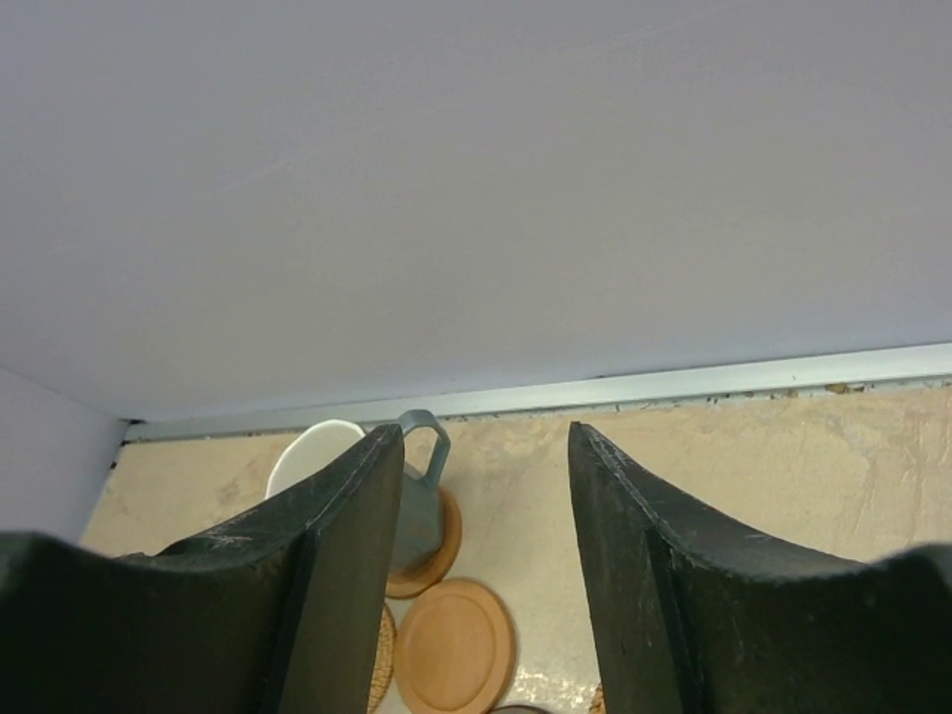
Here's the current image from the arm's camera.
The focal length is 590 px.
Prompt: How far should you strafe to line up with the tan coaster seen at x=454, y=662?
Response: Maybe 2.1cm to the left.

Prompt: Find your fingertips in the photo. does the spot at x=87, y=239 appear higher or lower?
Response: In the photo, the spot at x=87, y=239 appears higher than the fingertips.

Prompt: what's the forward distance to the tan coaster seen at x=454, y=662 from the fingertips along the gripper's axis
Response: That'd be 1.2cm.

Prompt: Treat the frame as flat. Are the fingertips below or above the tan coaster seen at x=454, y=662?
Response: In the frame, the fingertips are above the tan coaster seen at x=454, y=662.

